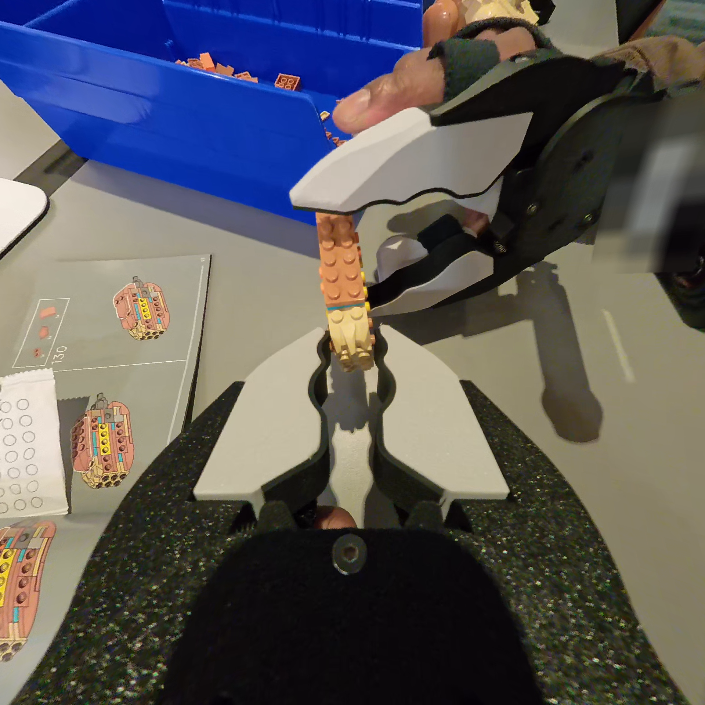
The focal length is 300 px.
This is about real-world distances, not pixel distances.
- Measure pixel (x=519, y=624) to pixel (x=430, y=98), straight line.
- The actual distance between pixel (x=519, y=624) and pixel (x=430, y=98) is close to 16.0 centimetres.
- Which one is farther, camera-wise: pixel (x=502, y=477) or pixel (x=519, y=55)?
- Checking pixel (x=502, y=477) against pixel (x=519, y=55), the farther from the camera turns out to be pixel (x=519, y=55).
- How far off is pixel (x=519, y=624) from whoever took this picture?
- Looking through the camera, pixel (x=519, y=624) is about 4.2 centimetres away.
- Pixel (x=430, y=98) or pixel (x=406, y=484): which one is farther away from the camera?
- Checking pixel (x=430, y=98) against pixel (x=406, y=484), the farther from the camera turns out to be pixel (x=430, y=98).
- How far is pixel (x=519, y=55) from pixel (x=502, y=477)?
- Between pixel (x=519, y=55) and pixel (x=502, y=477), the distance is 13.8 centimetres.
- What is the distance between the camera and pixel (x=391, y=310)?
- The camera sees pixel (x=391, y=310) at a depth of 16.8 centimetres.
